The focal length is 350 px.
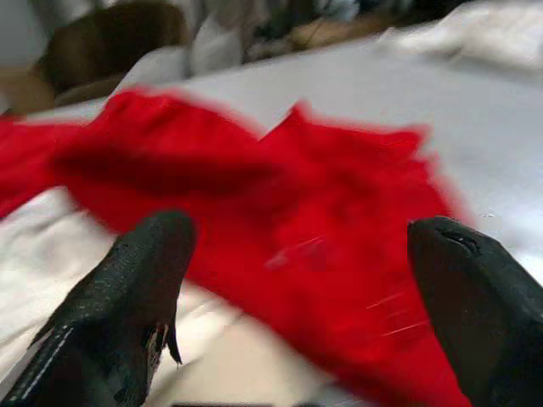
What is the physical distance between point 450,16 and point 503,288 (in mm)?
664

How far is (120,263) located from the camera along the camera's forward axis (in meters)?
0.066

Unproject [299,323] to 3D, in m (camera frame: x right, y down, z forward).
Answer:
(0.011, 0.051, 0.149)

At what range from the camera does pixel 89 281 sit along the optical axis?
0.207ft

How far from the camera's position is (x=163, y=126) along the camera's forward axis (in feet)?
0.667

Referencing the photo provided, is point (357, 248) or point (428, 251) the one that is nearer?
point (428, 251)

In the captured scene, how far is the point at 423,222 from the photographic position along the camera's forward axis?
3.60 inches

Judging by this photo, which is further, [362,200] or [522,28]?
[522,28]

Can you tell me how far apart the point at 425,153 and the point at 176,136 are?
0.687ft

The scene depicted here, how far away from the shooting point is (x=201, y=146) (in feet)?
0.609

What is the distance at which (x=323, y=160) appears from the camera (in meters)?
0.263

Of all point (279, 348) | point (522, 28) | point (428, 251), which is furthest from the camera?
point (522, 28)

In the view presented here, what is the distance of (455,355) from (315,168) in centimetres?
17.9

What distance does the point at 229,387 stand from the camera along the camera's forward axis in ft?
0.426

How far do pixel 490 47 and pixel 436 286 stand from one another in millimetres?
460

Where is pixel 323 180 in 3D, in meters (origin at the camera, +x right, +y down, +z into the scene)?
(0.033, -0.017, 0.231)

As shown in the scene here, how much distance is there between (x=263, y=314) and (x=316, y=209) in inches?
2.93

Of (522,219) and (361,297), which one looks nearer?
(361,297)

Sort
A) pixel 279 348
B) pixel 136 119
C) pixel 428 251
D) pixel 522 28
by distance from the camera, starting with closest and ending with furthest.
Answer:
pixel 428 251 → pixel 279 348 → pixel 136 119 → pixel 522 28

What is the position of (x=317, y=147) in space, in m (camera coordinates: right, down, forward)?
(0.037, -0.048, 0.291)

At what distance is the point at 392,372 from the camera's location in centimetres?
12.4

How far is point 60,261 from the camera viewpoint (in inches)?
6.47

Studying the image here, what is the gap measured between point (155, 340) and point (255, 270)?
10.0 centimetres
